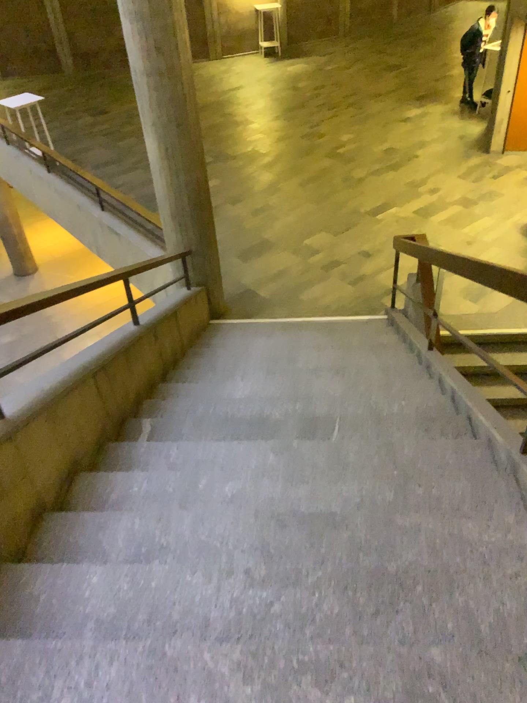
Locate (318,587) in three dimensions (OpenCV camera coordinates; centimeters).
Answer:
(18, 78, 186)

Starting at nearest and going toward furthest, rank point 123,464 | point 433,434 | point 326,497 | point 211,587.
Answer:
point 211,587, point 326,497, point 123,464, point 433,434

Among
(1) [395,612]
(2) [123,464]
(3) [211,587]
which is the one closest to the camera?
(1) [395,612]

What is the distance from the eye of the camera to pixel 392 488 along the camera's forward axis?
2486 millimetres

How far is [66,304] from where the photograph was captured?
2979 millimetres

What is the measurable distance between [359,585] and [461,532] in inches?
20.7

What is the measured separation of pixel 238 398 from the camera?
3.81 meters

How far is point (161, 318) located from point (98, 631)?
293 centimetres

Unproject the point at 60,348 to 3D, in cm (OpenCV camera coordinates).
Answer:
(-102, 2, 296)

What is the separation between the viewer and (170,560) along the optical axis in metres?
2.05

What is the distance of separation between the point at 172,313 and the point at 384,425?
217 cm

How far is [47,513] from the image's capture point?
94.1 inches

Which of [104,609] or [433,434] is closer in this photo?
[104,609]

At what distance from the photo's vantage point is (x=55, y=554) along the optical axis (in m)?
2.13

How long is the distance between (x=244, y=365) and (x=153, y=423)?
1255 millimetres

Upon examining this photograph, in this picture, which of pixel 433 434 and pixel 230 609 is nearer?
pixel 230 609

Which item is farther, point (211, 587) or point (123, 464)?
point (123, 464)

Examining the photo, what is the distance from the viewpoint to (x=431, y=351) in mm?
4305

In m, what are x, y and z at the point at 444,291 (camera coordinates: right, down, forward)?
(1.38, -0.40, 4.41)

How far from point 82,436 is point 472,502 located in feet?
5.83

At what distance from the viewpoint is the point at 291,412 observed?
3.50m

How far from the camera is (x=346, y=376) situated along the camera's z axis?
164 inches

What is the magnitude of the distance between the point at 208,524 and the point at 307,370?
7.18 feet
